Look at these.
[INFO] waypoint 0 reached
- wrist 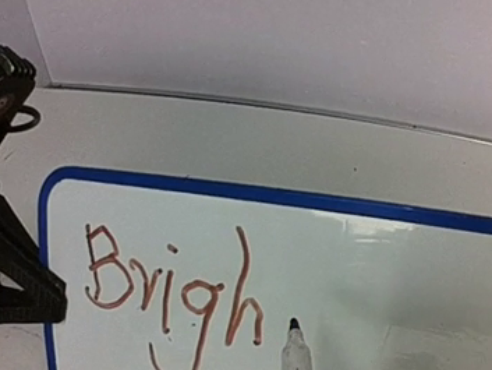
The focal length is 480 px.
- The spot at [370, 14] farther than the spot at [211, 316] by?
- 348 mm
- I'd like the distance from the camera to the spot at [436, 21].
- 508 mm
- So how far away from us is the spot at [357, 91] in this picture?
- 621 mm
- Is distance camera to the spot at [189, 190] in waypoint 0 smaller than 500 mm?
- yes
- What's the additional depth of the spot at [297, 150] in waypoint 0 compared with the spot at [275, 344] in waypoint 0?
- 370 mm
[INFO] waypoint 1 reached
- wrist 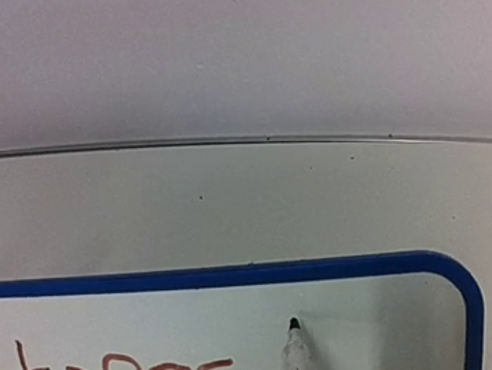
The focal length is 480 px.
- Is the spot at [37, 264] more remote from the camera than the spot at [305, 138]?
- no
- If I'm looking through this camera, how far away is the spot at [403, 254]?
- 135 mm
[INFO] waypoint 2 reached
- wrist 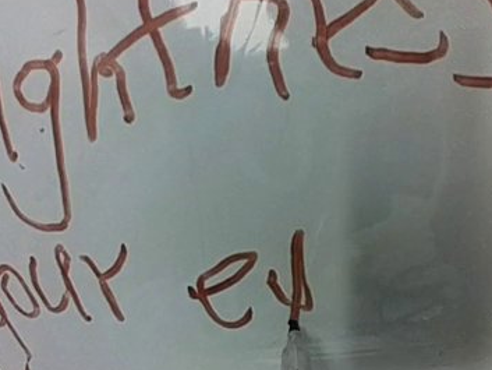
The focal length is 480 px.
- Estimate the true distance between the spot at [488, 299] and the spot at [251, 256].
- 71 mm
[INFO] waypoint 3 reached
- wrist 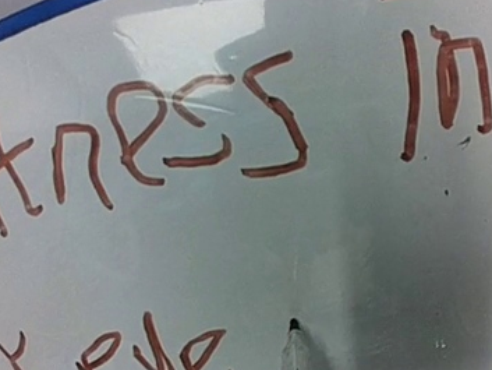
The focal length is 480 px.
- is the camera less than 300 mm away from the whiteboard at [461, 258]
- yes
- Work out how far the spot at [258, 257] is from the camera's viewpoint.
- 137 mm
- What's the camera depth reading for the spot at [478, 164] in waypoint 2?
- 110 mm
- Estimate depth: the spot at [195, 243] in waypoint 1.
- 467 mm
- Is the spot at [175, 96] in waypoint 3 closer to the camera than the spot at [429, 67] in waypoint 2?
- no
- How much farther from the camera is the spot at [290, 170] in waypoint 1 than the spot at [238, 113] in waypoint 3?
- 401 mm
